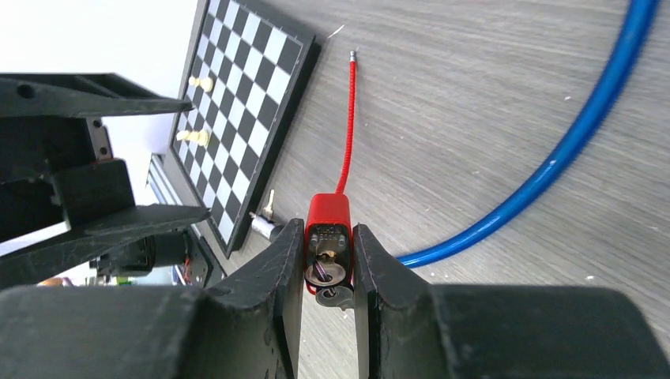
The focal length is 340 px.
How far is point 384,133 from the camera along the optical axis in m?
0.309

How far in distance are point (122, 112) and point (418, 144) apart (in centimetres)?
21.1

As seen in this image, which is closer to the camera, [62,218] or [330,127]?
[62,218]

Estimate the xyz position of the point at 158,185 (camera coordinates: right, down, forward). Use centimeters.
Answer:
(-40.4, -1.1, 76.9)

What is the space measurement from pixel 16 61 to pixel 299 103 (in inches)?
22.00

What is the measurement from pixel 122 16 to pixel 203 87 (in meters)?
0.287

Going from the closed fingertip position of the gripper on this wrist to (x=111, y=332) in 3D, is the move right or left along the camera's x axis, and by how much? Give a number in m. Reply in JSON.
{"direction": "left", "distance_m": 0.018}

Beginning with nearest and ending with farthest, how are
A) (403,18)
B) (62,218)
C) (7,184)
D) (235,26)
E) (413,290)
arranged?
(413,290), (7,184), (62,218), (403,18), (235,26)

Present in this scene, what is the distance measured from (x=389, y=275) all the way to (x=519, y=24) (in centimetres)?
22.3

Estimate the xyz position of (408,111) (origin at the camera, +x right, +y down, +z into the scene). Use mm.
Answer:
(61, -67, 291)

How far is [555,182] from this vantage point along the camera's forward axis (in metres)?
0.211

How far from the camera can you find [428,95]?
0.277 m

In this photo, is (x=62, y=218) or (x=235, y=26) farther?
(x=235, y=26)

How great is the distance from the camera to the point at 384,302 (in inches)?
2.47

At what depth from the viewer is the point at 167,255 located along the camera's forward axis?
0.576 meters

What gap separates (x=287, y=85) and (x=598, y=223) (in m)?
0.311

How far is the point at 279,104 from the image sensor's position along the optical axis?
1.297 ft

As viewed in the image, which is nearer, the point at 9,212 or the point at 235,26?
the point at 9,212

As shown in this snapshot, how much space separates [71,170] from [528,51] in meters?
0.315

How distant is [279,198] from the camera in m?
0.426

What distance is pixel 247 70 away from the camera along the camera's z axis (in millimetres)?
449

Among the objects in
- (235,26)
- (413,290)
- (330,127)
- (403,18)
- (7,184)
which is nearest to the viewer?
(413,290)

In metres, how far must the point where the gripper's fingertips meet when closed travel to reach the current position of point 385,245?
0.166

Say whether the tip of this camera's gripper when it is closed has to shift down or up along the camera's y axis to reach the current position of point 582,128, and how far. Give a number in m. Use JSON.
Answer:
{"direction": "up", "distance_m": 0.053}

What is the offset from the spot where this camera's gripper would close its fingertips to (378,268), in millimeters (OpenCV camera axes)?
(14, 4, -58)

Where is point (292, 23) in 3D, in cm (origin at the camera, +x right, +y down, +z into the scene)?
(-5.0, -18.8, 38.1)

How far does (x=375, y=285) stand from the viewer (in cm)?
8.0
